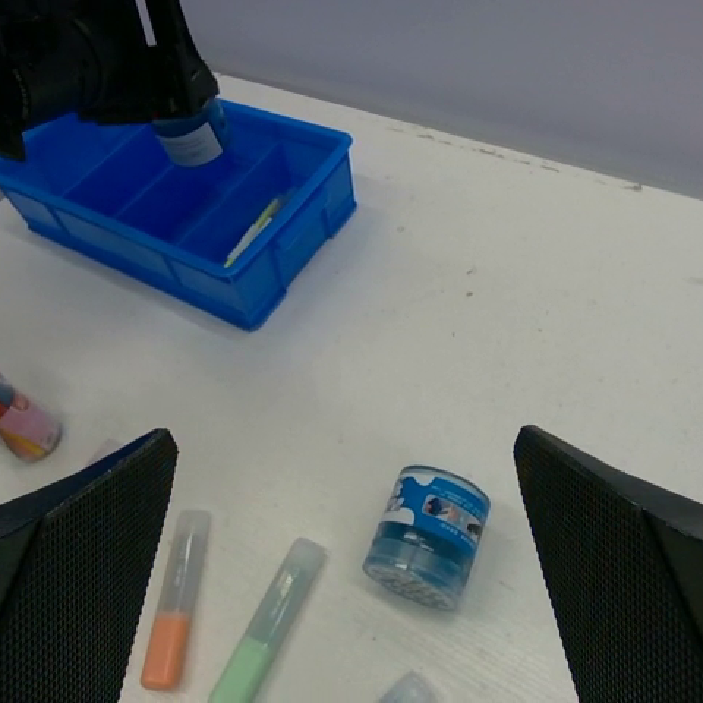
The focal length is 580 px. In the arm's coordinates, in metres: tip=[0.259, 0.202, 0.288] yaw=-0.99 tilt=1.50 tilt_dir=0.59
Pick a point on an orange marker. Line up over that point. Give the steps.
Orange marker: pixel (164, 662)
Where the gripper would land: (408, 634)
Gap right in the picture: about -0.156 m
Gap up in the picture: about -0.017 m
Picture right, in the arm's axes = (cos(yaw), sin(yaw)) = (cos(-0.99), sin(-0.99)) = (0.549, -0.836)
Picture up, in the arm's axes = (-sin(yaw), cos(yaw)) = (0.836, 0.549)
Move = gap right * picture right + gap up * picture up = -0.156 * (0.549, -0.836) + (-0.017) * (0.836, 0.549) = (-0.100, 0.121) m
New position = tip + move = (0.259, 0.202) + (-0.100, 0.121) = (0.159, 0.323) m
Length of the move = sqrt((-0.100)^2 + 0.121^2) = 0.157 m
Lined up to begin with (within 0.02 m)? 0.157 >= 0.02, so no
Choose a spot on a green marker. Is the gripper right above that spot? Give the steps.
Green marker: pixel (248, 665)
Where the gripper would land: (408, 634)
Gap right in the picture: about -0.102 m
Gap up in the picture: about -0.018 m
Picture right, in the arm's axes = (cos(yaw), sin(yaw)) = (cos(-0.99), sin(-0.99)) = (0.549, -0.836)
Picture up, in the arm's axes = (-sin(yaw), cos(yaw)) = (0.836, 0.549)
Move = gap right * picture right + gap up * picture up = -0.102 * (0.549, -0.836) + (-0.018) * (0.836, 0.549) = (-0.071, 0.075) m
New position = tip + move = (0.259, 0.202) + (-0.071, 0.075) = (0.188, 0.277) m
Length of the move = sqrt((-0.071)^2 + 0.075^2) = 0.103 m
Lined up (within 0.02 m)? 0.103 >= 0.02, so no
